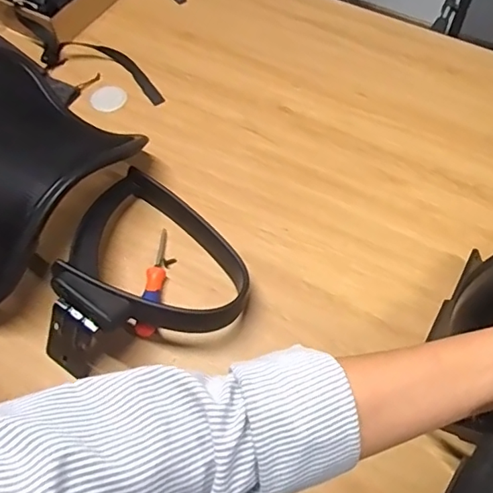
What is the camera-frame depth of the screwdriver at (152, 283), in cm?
77.8
